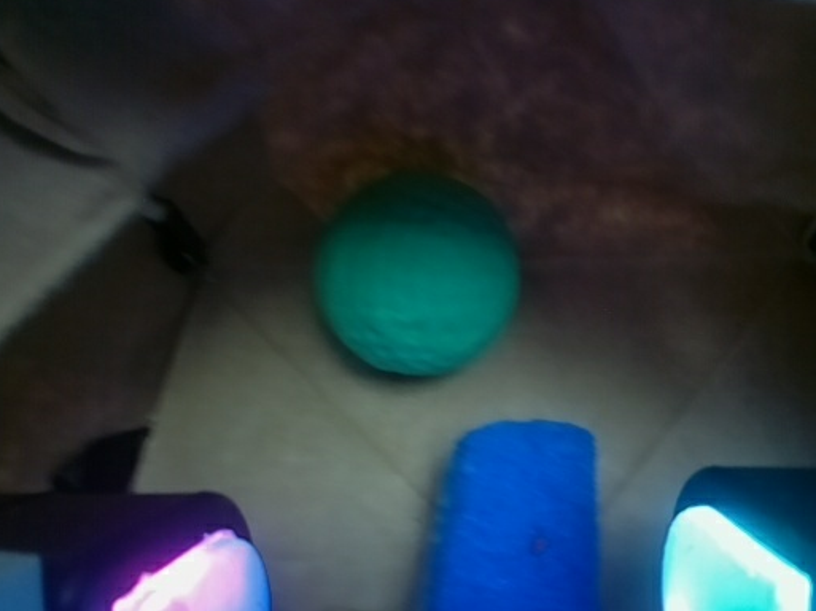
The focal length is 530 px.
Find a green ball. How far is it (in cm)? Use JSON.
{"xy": [417, 272], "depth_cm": 9.2}
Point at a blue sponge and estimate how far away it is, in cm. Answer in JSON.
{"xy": [508, 573], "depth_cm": 7.7}
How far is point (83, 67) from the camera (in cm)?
6.1
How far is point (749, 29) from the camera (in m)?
0.075
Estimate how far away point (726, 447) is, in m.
0.107
